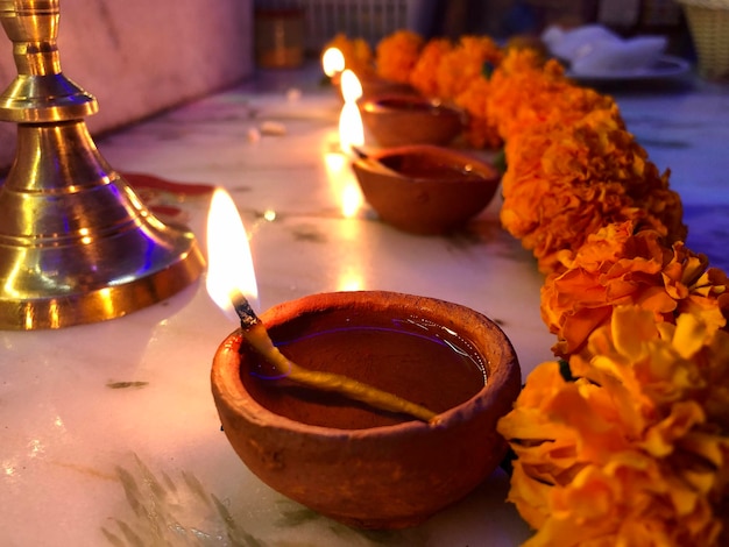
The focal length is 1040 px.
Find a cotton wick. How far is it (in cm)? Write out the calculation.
Pixel: (319, 377)
Edges: (235, 312), (431, 421)
Apparent span = sqrt((431 - 235)^2 + (421 - 312)^2) = 224 px
Actual span ≈ 5.2 cm
Depth = focal length * actual span / apparent span = 1040 * 5.2 / 224 = 24.1 cm
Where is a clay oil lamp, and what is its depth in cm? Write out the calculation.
Pixel: (365, 402)
Edges: (211, 383), (504, 413)
Apparent span = sqrt((504 - 211)^2 + (413 - 383)^2) = 295 px
Actual span ≈ 6.7 cm
Depth = focal length * actual span / apparent span = 1040 * 6.7 / 295 = 23.6 cm
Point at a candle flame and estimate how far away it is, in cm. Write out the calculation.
Pixel: (228, 255)
Edges: (220, 189), (235, 319)
Apparent span = sqrt((235 - 220)^2 + (319 - 189)^2) = 131 px
Actual span ≈ 3.4 cm
Depth = focal length * actual span / apparent span = 1040 * 3.4 / 131 = 27.0 cm
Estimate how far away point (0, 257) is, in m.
0.309
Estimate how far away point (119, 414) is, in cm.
26.7
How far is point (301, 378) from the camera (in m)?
0.239
